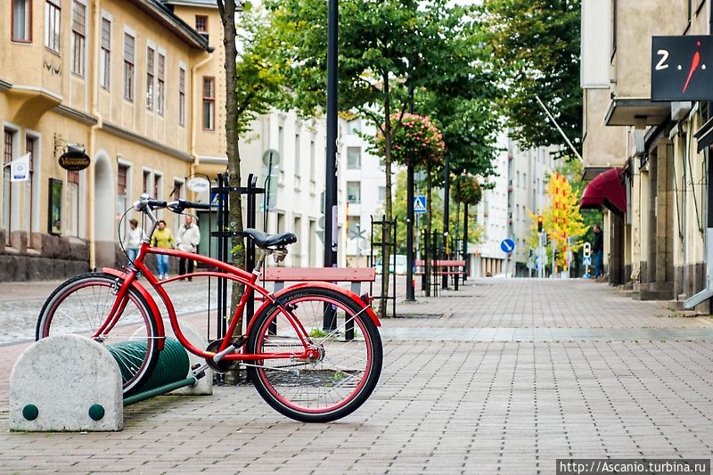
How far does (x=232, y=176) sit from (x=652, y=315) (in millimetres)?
12354

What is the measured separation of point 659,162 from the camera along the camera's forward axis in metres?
27.5

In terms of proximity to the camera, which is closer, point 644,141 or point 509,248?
point 644,141

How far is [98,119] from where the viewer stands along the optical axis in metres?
37.4

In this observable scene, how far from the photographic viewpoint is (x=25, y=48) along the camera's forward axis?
31.0 meters

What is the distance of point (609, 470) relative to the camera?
640 cm

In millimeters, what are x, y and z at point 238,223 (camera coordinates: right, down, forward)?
(-983, -119, 11203)

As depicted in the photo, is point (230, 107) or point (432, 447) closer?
point (432, 447)

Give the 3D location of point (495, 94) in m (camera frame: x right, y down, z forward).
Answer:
(2.58, -2.66, 24.92)

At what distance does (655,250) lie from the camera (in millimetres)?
29516

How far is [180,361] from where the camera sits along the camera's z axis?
931cm

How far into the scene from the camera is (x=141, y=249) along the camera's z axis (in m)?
8.68

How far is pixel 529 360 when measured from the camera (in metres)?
13.2

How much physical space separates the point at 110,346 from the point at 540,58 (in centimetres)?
3608

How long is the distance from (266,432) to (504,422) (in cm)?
150

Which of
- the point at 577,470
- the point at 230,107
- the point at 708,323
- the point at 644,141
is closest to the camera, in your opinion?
the point at 577,470

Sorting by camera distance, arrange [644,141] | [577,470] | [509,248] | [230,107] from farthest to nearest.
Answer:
[509,248], [644,141], [230,107], [577,470]

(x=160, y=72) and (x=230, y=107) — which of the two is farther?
(x=160, y=72)

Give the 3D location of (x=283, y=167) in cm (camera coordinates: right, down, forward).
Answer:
(-344, -333, 6372)

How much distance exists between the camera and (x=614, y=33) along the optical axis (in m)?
23.9

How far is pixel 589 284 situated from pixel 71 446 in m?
40.0

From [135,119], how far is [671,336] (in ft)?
92.0

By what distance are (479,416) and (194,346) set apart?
6.71ft
